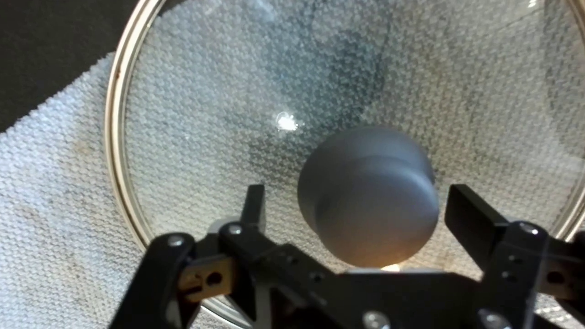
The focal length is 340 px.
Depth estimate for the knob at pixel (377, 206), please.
Its depth is about 13.5 cm.
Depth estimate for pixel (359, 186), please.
Its depth is about 13.4 cm.
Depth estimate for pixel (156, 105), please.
Its depth is about 17.4 cm.
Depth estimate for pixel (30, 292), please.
Its depth is about 22.2 cm.
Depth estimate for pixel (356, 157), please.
Its depth is about 13.8 cm.
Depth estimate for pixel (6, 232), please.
Its depth is about 20.4 cm.
